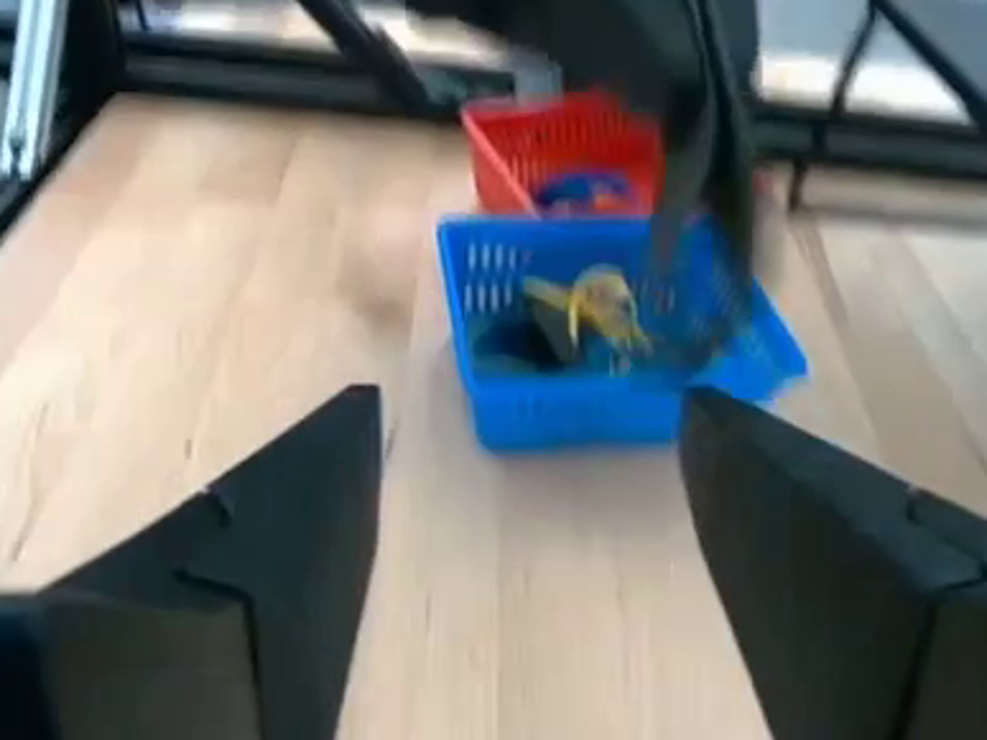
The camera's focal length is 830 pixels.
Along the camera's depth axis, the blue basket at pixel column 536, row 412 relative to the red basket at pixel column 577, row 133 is closer.
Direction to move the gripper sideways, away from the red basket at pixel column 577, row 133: left.
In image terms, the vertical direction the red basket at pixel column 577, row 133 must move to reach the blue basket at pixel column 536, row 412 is down.
